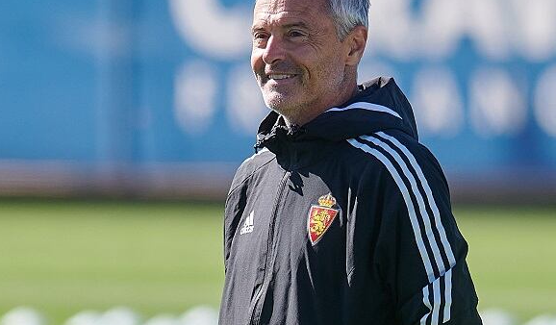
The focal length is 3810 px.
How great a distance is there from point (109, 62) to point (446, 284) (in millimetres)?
59805

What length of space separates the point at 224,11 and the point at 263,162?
193ft

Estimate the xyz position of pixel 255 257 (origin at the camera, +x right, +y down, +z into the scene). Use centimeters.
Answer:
(-5, 22, 890)

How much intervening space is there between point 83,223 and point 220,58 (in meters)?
10.3

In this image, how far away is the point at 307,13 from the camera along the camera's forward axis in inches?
349

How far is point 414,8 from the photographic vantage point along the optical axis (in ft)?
226

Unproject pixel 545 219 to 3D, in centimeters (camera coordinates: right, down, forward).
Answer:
(439, 94, 6248)

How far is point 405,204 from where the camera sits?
8433 mm

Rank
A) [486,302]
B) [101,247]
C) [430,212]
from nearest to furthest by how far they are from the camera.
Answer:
[430,212] → [486,302] → [101,247]

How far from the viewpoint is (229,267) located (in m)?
9.33

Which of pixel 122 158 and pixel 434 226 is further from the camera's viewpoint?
pixel 122 158

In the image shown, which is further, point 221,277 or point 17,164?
point 17,164

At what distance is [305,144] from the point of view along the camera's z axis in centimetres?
888

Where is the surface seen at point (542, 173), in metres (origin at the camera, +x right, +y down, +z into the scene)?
(4.73, 0.20, 68.18)

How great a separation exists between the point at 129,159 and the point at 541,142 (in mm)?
7362

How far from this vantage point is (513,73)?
6856 cm

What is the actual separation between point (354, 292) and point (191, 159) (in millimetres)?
59234

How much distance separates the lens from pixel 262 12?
8.99m

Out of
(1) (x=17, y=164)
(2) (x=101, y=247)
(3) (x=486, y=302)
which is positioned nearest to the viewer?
(3) (x=486, y=302)

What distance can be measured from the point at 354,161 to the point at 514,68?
60189 mm

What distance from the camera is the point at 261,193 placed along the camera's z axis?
9125 mm

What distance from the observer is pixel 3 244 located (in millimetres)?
49678
